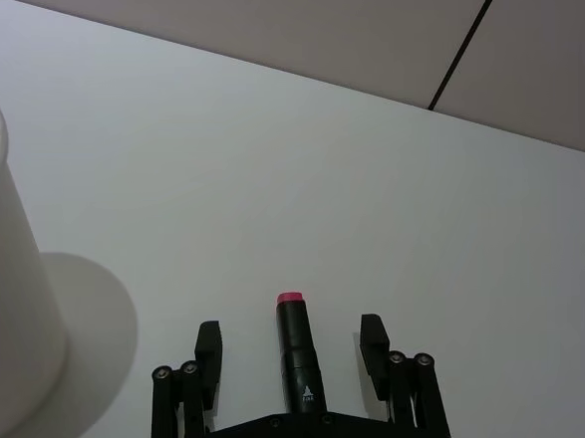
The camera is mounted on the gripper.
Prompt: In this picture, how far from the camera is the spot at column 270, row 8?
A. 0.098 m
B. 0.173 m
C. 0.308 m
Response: C

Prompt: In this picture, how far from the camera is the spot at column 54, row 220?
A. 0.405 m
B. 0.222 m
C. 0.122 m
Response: B

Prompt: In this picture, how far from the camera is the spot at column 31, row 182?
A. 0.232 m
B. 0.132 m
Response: A

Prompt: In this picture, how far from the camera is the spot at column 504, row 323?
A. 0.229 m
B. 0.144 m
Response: A

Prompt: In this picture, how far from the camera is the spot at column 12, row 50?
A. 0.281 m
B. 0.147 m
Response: A

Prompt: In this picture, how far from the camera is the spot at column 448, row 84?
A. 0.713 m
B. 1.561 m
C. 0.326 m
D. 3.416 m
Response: C

